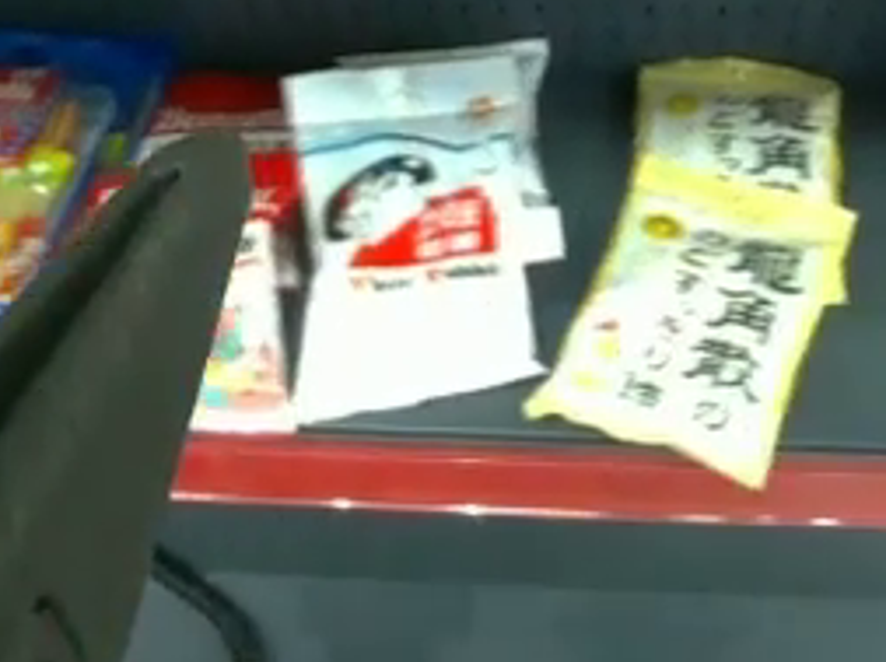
Viewing this photo on a small screen that starts at the top and scrolls down, which of the yellow packet @ (719,278) or the white packet @ (407,131) comes into view last?
Options: the yellow packet | the white packet
the yellow packet
Counting items across the picture from one side, which side, left or right, should you count from for the yellow packet @ (719,278) to be counted before the white packet @ (407,131)?
Options: left | right
right
I want a half-size crop that includes the yellow packet @ (719,278). Which half do I discard, right or left?
Options: left | right
left
